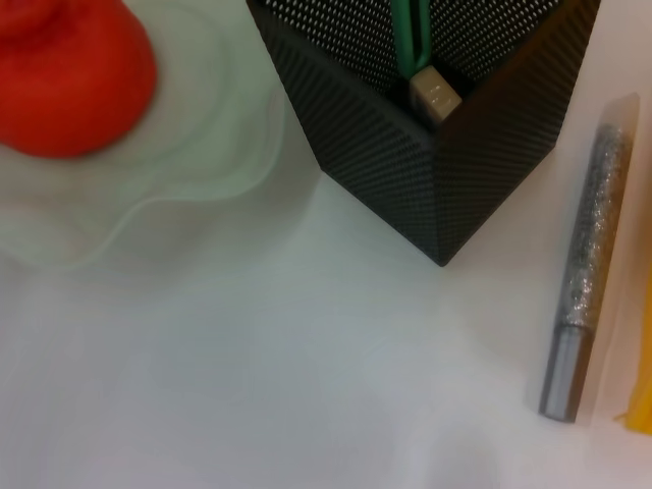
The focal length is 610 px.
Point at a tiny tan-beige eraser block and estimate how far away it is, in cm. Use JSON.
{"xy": [437, 93], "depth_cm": 24.8}
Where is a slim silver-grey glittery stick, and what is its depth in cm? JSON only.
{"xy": [587, 296], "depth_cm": 22.8}
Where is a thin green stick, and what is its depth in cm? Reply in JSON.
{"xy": [408, 32], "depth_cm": 22.9}
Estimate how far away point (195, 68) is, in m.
0.30
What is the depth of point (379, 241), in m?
0.26
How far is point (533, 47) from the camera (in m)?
0.16
